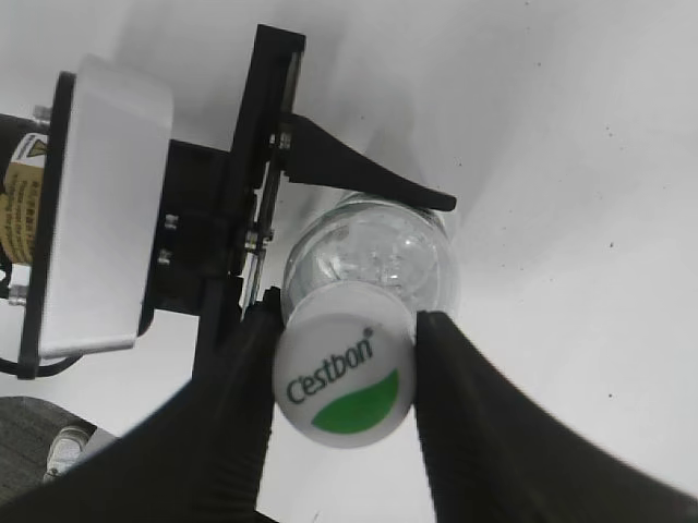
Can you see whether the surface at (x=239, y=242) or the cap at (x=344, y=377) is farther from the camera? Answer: surface at (x=239, y=242)
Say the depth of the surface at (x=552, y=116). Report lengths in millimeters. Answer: 261
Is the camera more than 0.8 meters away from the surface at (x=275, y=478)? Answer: nope
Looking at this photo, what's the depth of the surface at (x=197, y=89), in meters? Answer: 0.281
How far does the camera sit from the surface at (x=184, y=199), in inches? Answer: 7.1
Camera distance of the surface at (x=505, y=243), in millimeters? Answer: 277
